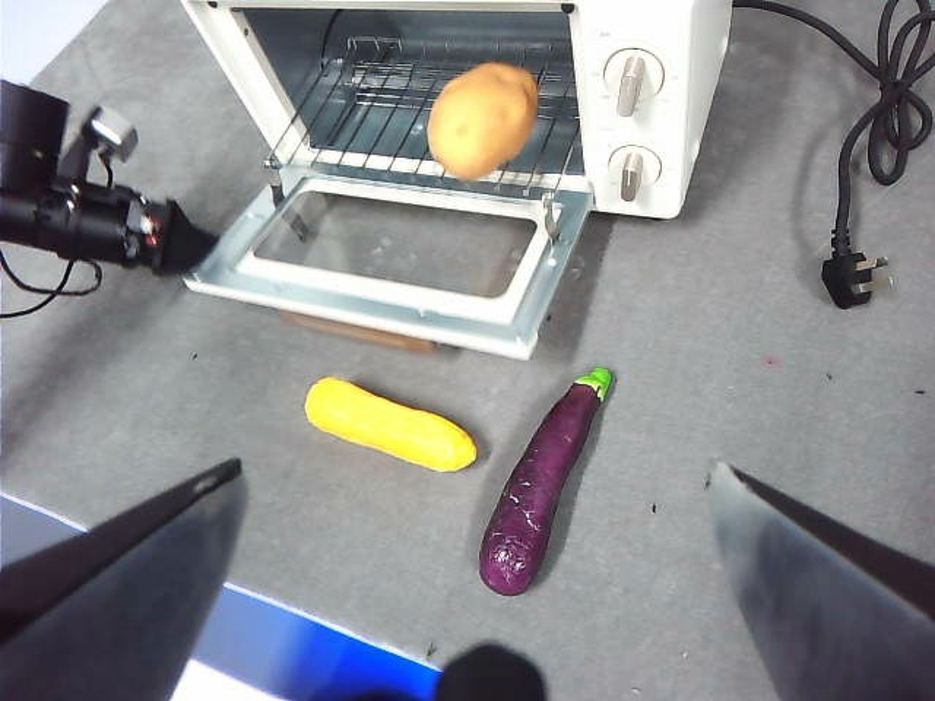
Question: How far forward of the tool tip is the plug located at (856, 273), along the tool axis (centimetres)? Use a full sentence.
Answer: The forward distance from the fingertips along the tool axis to the plug located at (856, 273) is 31.2 centimetres.

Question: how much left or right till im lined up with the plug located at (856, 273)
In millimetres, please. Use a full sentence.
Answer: Centering the tool tip on the plug located at (856, 273) calls for a sideways translation of 252 millimetres to the right.

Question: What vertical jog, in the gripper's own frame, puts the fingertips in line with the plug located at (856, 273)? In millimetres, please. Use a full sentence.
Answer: The gripper's vertical error to the plug located at (856, 273), expressed in its own frame, is 41 millimetres down.

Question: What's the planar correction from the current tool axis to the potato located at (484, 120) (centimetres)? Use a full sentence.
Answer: To line the gripper up with the potato located at (484, 120) in its own frame, it should move 0.4 centimetres to the right and 5.5 centimetres up.

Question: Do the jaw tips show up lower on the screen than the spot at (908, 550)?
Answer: No.

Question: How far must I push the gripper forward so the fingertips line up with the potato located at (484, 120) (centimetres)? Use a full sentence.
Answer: Along the tool axis, the potato located at (484, 120) sits beyond the tool tip by 35.1 centimetres.

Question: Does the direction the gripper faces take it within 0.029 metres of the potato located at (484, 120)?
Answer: No.

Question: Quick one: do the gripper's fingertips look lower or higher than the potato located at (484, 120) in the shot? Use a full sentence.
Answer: The gripper's fingertips are lower in the shot.

